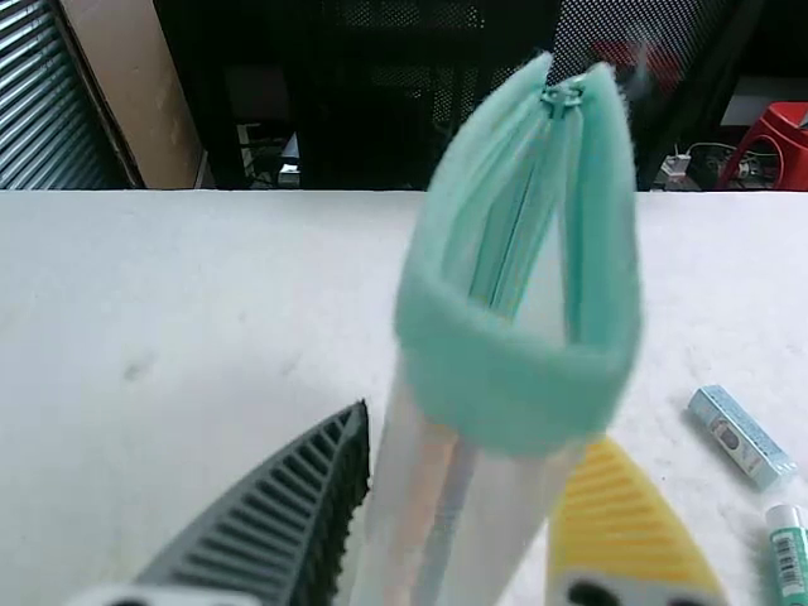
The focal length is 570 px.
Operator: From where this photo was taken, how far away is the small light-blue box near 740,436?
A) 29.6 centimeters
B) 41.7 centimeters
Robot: A
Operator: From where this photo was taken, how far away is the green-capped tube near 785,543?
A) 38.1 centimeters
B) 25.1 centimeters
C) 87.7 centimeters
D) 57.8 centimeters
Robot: B
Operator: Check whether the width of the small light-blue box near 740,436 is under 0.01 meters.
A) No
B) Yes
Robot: A
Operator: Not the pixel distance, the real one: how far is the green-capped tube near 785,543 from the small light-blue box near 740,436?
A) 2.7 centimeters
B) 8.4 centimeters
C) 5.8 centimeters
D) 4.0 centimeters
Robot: C
